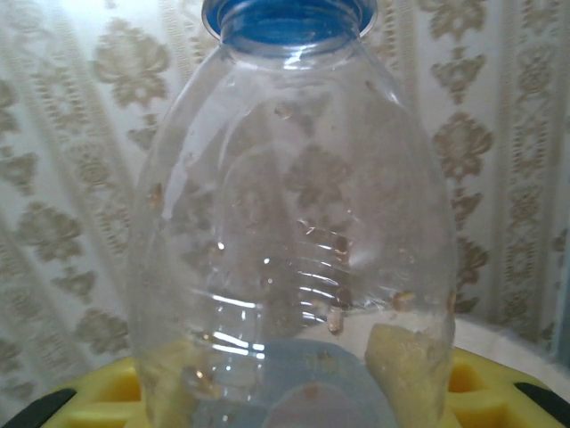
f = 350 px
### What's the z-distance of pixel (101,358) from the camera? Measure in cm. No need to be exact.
43

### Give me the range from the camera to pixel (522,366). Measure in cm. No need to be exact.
27

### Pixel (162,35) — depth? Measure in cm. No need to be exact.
29

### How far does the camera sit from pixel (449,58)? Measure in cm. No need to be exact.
31

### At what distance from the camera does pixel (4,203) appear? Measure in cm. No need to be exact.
34

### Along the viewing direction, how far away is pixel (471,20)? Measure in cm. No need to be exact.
30

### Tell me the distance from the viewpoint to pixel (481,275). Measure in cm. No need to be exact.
40

